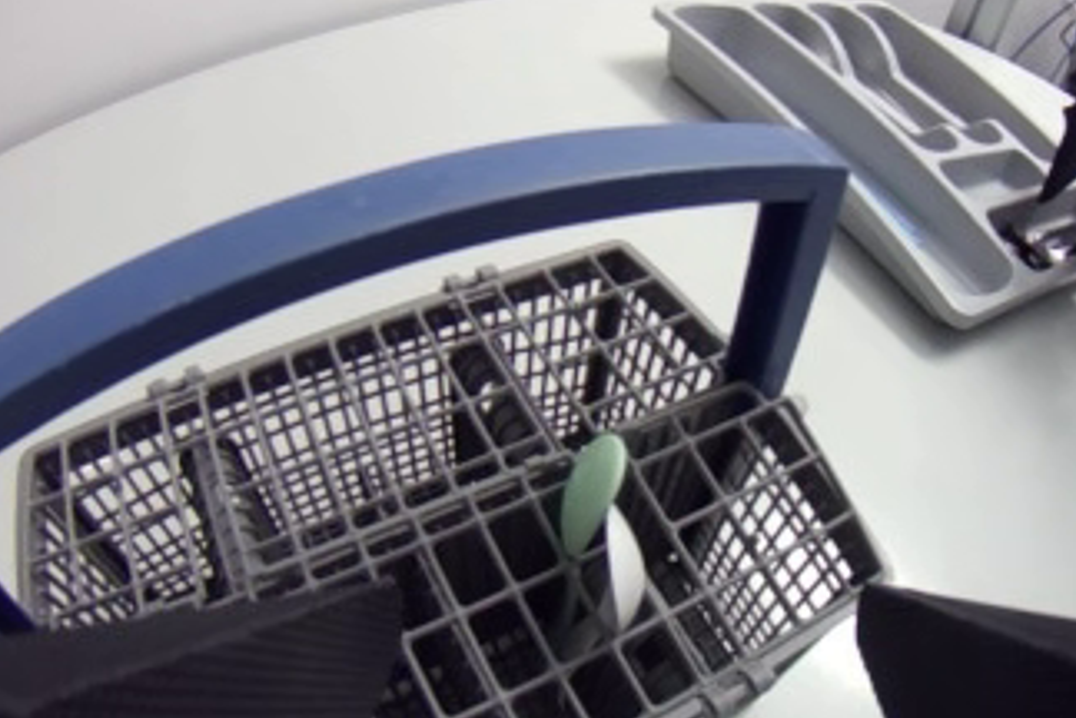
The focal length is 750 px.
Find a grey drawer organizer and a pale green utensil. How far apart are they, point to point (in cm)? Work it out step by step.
Grey drawer organizer: pixel (509, 716), depth ~ 16.0 cm
Pale green utensil: pixel (606, 457), depth ~ 16.3 cm
Difference in the image plane ~ 6.3 cm
Depth difference = 16.3 - 16.0 = 0.3 cm
Distance = sqrt(difference in the image plane**2 + depth difference**2) = sqrt(6.3**2 + 0.3**2) = 6.3 cm
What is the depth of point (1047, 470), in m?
0.381
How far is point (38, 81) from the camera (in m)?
0.435
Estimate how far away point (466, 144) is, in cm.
48.6
